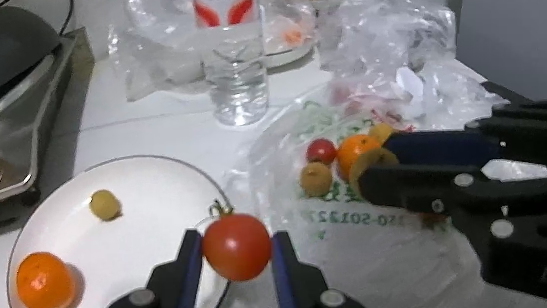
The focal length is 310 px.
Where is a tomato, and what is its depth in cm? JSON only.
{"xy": [237, 246], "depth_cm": 11.0}
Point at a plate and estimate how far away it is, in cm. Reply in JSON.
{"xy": [165, 196], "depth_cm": 23.9}
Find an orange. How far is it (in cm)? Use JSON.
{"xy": [44, 282], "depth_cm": 15.5}
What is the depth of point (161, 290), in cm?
8.4
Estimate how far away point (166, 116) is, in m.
0.353
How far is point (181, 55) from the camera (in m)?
0.361
